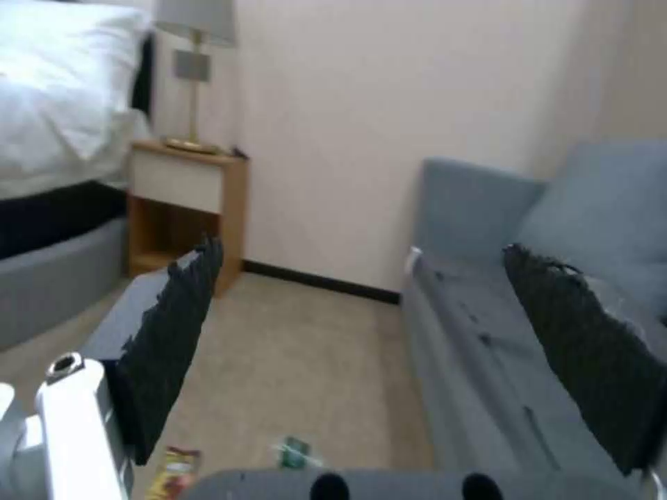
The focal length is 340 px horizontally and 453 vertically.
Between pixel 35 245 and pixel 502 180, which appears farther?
pixel 502 180

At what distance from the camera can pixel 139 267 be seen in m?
1.395

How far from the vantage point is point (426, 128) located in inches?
62.02

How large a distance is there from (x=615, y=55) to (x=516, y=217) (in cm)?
71.0

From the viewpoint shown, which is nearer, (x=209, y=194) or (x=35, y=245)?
(x=35, y=245)

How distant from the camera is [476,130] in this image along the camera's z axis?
156.0 centimetres

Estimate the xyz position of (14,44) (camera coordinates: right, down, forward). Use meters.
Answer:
(-1.212, -0.588, 1.268)

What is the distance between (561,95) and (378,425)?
139.3 centimetres

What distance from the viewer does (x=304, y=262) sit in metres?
1.698

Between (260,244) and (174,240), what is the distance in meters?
0.420

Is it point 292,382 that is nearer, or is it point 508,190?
point 292,382

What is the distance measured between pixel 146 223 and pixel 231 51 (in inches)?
28.14

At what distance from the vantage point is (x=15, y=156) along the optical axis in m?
0.893

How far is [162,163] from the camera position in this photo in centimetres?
131.9

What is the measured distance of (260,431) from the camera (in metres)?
0.849

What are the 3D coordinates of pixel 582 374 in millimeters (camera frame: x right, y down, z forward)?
(66, 25, 88)

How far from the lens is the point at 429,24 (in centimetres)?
151.1
